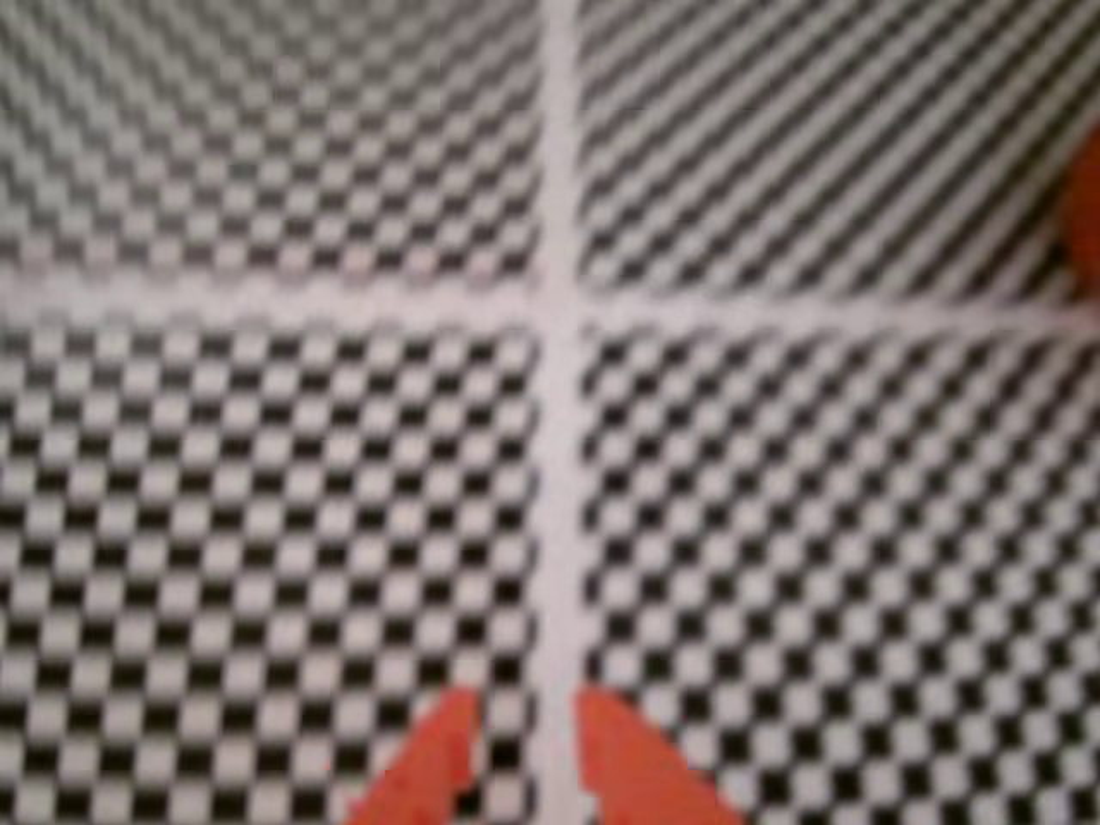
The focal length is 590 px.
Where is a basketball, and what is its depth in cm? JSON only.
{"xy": [1085, 224], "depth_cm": 12.6}
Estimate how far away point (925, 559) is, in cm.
11.7
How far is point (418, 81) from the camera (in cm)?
13.4
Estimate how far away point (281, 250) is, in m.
0.123
